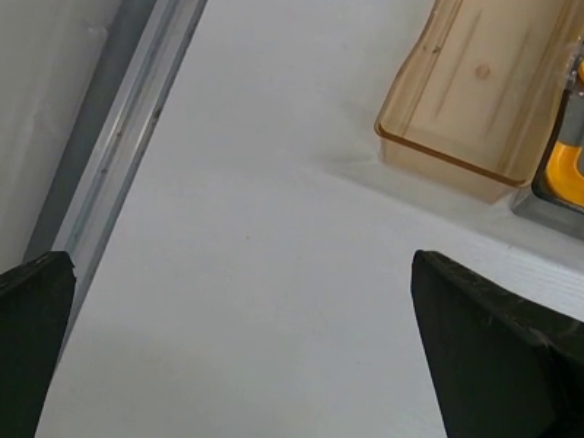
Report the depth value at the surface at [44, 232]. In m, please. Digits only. 0.432
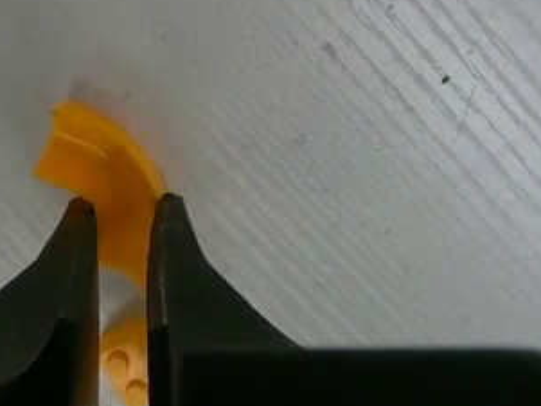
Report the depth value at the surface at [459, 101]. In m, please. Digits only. 0.155
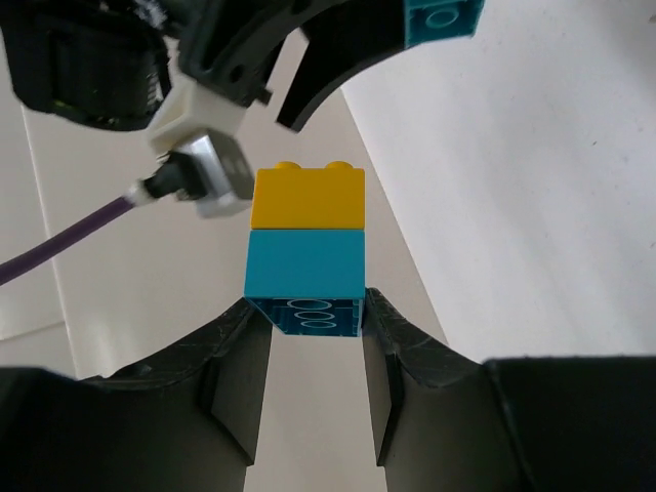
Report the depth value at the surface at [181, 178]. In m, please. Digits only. 0.189
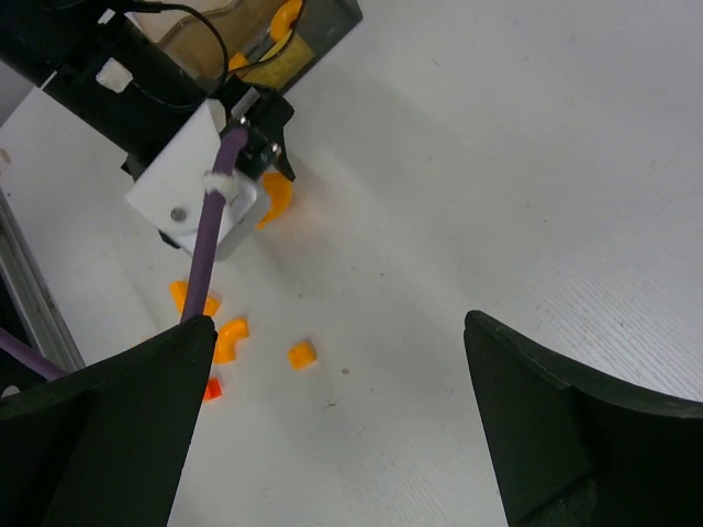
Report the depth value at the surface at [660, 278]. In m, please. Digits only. 0.266
